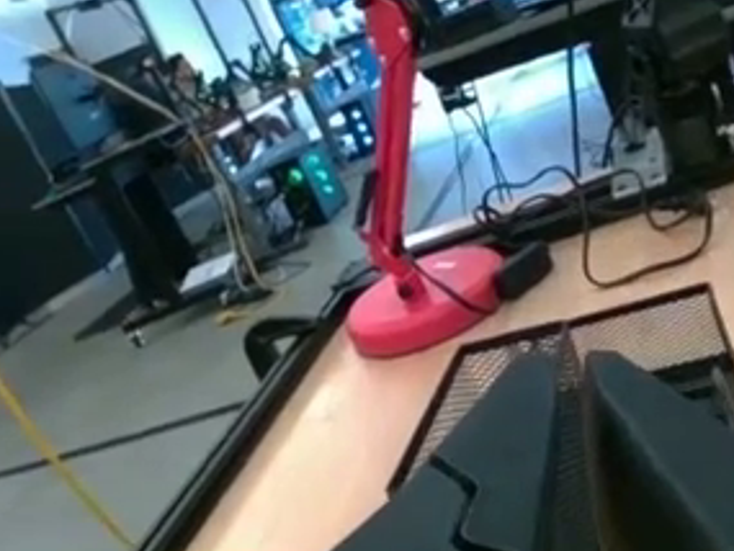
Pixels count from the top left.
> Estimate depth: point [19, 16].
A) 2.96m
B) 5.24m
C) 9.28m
B
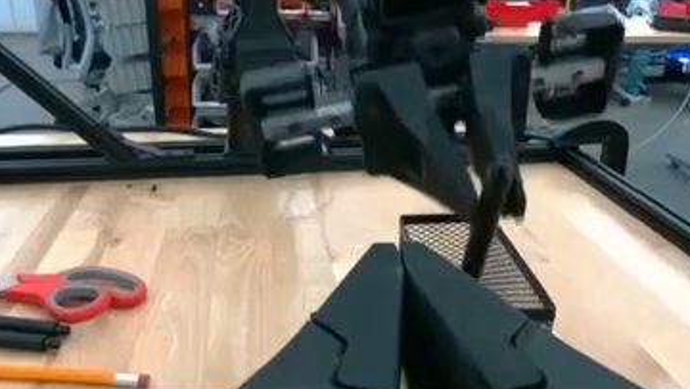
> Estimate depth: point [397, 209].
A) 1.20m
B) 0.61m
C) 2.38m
B
